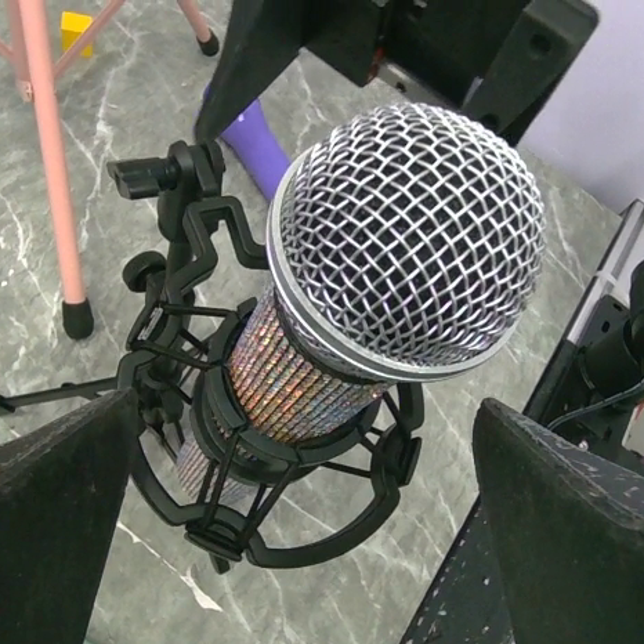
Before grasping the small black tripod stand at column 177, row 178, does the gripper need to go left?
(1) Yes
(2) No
1
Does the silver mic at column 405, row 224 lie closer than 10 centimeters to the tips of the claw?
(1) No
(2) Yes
2
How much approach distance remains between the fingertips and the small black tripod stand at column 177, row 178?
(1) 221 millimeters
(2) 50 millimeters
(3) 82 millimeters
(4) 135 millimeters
3
